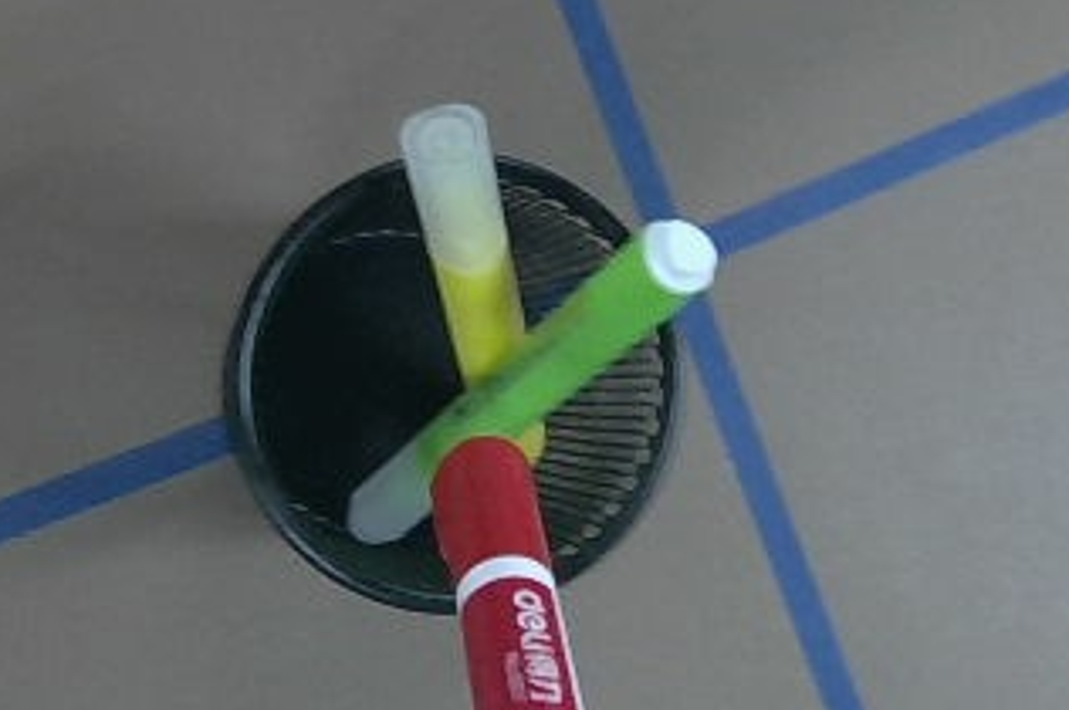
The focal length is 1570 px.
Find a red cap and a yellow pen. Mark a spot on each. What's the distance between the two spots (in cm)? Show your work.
Red cap: at (482, 481), depth ≈ 28.0 cm
Yellow pen: at (444, 143), depth ≈ 29.5 cm
Difference across the image ≈ 6.3 cm
Depth difference = 29.5 − 28.0 = 1.5 cm
Distance = √(difference across the image² + depth difference²) = √(6.3² + 1.5²) = 6.5 cm
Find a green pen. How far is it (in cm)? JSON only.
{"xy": [664, 268], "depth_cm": 28.0}
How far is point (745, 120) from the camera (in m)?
0.419
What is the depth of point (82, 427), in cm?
37.8
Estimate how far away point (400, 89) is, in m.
0.397
